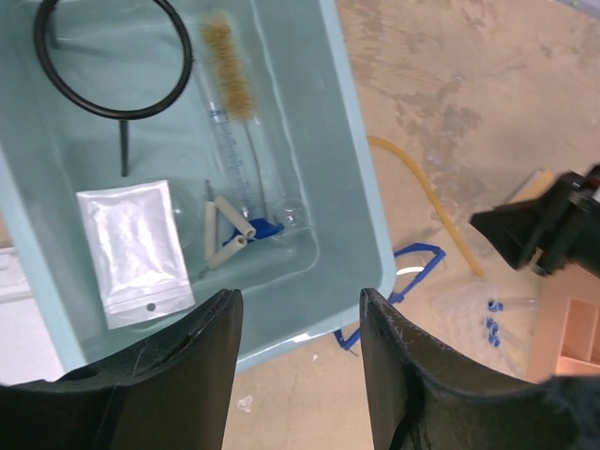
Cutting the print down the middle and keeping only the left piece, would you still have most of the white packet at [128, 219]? yes
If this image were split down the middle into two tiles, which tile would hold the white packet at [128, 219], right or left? left
